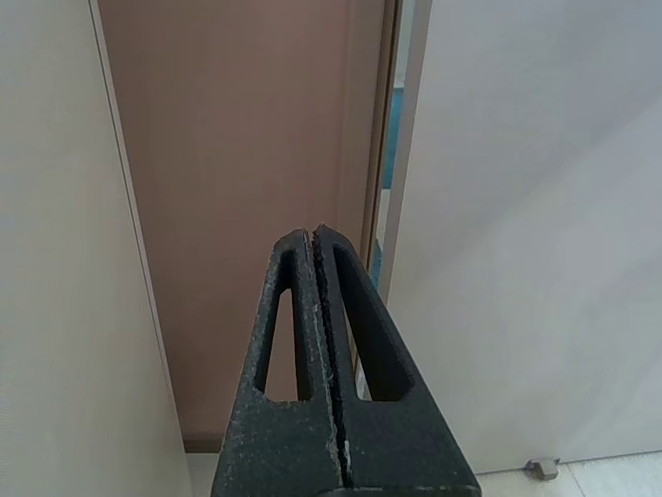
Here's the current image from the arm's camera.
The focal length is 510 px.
The surface at (256, 68) sits 57.9 centimeters from the camera.
The surface at (414, 73) appears at a camera distance of 50.9 centimeters.
From the lens, the surface at (486, 209) is about 59.6 centimeters away.
The photo places the surface at (490, 172) at a depth of 57.1 centimeters.
In this image, the depth of the surface at (226, 114) is roughly 60.1 centimeters.
